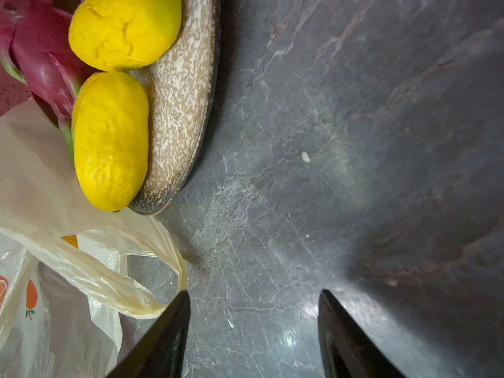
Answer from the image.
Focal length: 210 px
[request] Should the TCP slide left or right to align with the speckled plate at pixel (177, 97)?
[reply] left
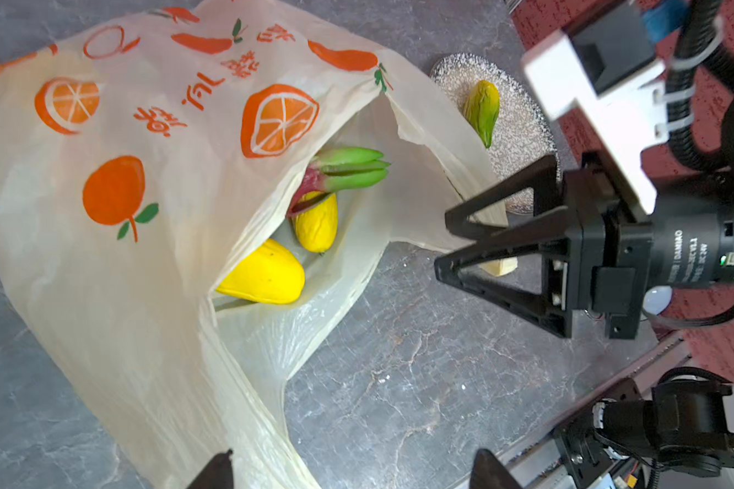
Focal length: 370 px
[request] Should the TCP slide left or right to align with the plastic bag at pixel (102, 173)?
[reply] left
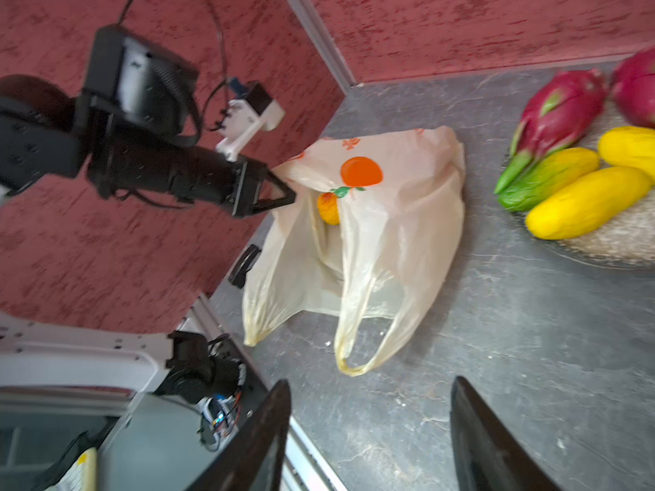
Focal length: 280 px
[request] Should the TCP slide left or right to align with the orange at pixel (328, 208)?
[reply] left
